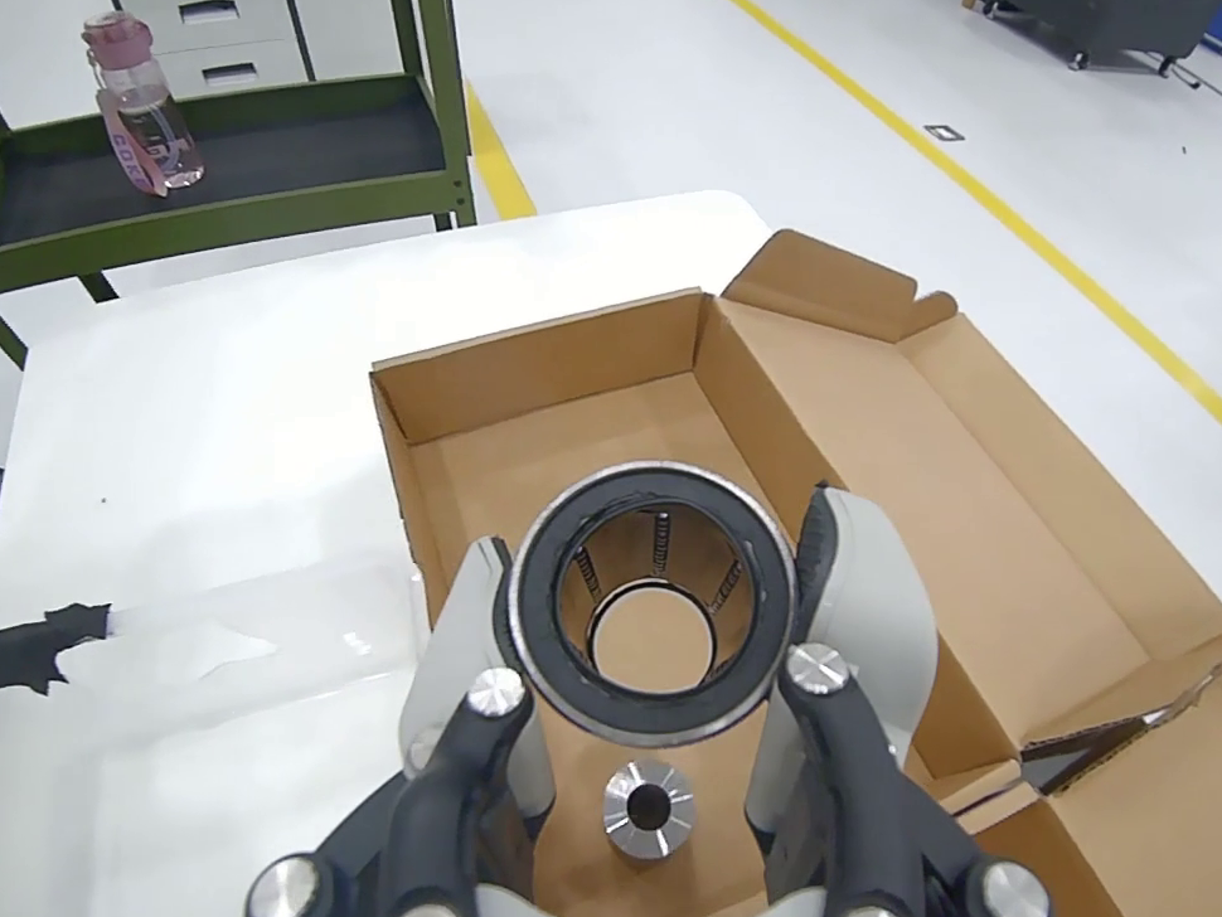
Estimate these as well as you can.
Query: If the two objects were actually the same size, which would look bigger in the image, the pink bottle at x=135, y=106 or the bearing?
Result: the bearing
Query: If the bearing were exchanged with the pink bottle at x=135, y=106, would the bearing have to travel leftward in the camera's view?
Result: yes
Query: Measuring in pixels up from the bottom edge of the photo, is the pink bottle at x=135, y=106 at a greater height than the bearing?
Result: yes
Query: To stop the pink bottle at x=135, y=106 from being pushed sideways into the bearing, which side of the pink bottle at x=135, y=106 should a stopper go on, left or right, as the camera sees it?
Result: right
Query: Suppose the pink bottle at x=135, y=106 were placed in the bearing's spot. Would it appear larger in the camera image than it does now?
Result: yes
